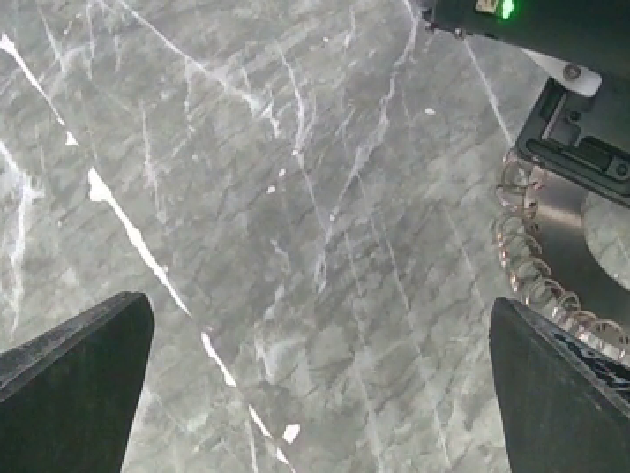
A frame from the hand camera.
Estimate how far from the lens point [166, 39] is.
A) 56.3 centimetres
B) 20.5 centimetres
C) 40.2 centimetres
D) 28.7 centimetres
=> C) 40.2 centimetres
Which of these is closer to the viewer: point [157, 295] or point [30, 396]?
A) point [157, 295]
B) point [30, 396]
=> B) point [30, 396]
I want to know how far point [405, 200] is from the camera.
A) 18.3 centimetres
B) 34.5 centimetres
=> B) 34.5 centimetres
